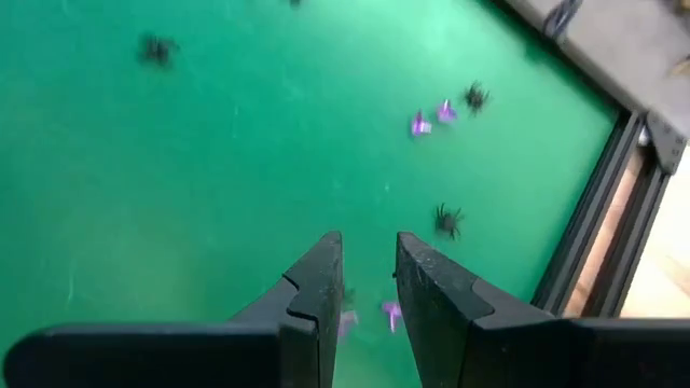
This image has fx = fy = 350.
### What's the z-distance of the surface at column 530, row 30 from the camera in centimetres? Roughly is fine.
approx. 42 cm

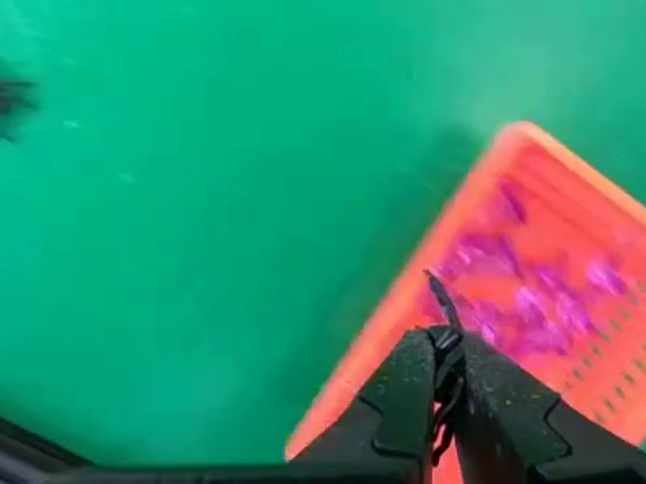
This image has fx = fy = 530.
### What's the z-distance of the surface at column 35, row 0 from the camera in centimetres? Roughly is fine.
approx. 22 cm

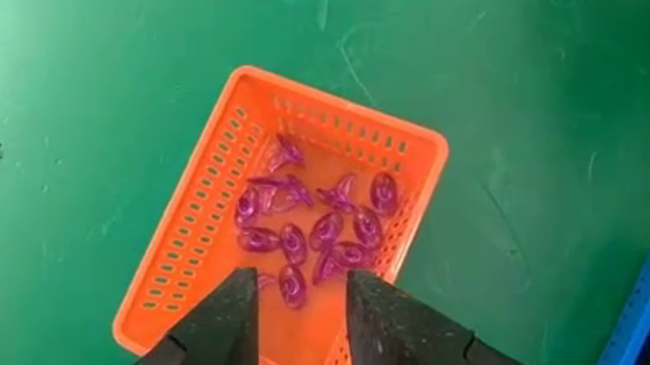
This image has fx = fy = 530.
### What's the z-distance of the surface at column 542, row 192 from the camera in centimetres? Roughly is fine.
approx. 30 cm

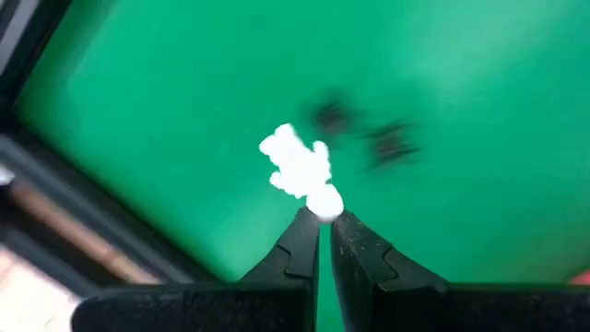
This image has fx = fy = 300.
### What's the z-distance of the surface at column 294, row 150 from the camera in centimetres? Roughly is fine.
approx. 17 cm

